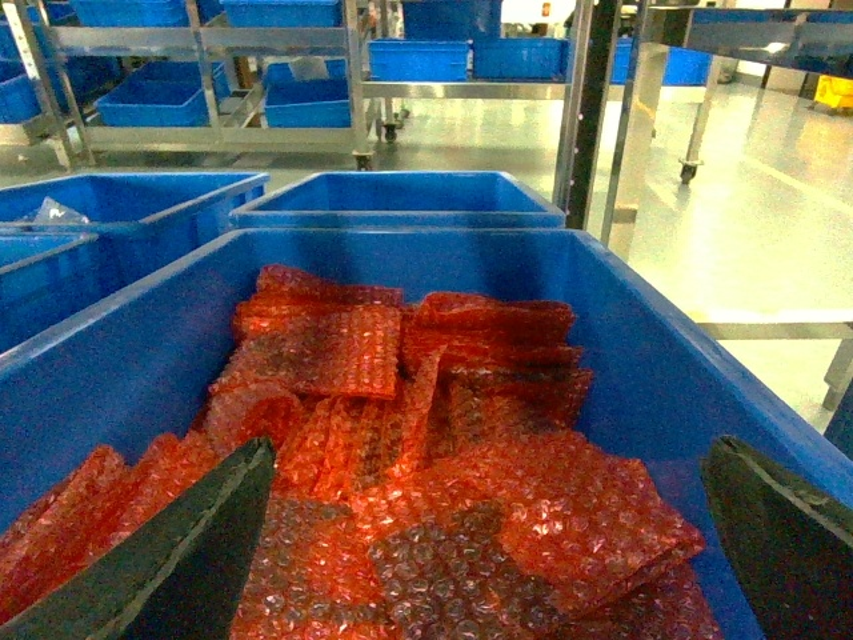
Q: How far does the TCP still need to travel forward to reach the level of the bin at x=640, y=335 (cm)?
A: Along the tool axis, the bin at x=640, y=335 sits beyond the tool tip by 20.9 cm.
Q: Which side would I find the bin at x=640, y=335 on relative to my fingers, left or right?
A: With the gripper as reference, the bin at x=640, y=335 sits to the right.
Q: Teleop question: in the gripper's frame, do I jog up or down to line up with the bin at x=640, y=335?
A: In the gripper's frame, pointing straight at the bin at x=640, y=335 requires the gripper to move down.
